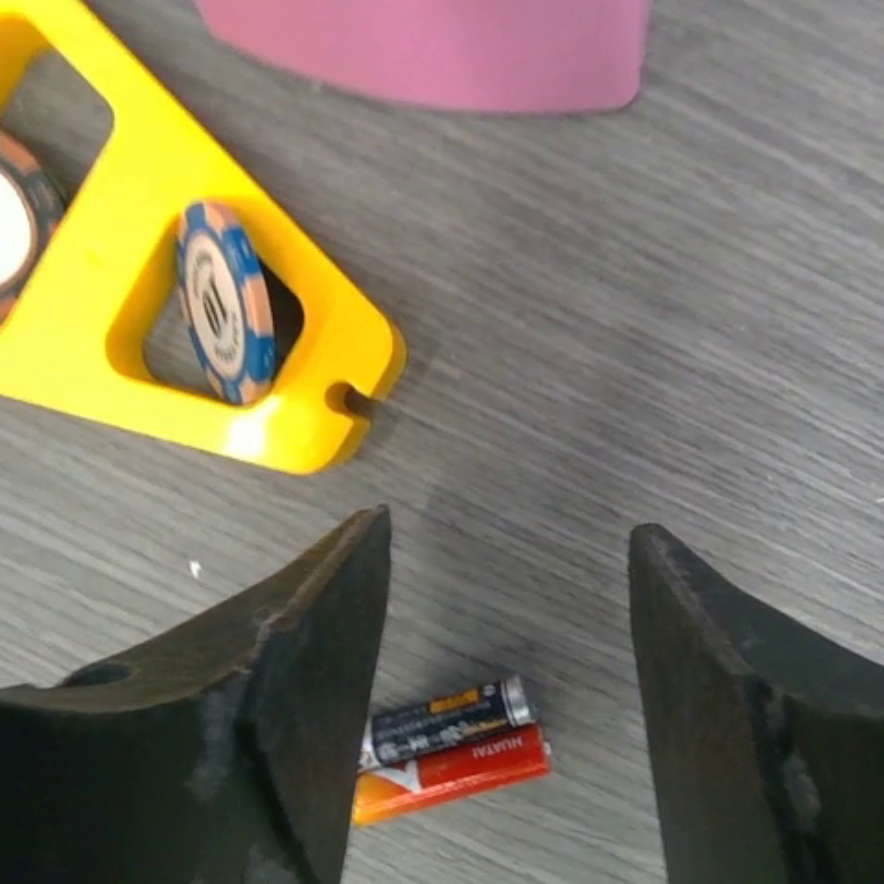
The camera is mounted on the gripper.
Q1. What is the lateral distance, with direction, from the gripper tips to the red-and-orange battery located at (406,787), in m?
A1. 0.020 m left

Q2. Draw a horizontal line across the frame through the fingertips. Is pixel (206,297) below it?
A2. no

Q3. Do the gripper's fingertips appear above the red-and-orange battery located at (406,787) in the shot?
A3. yes

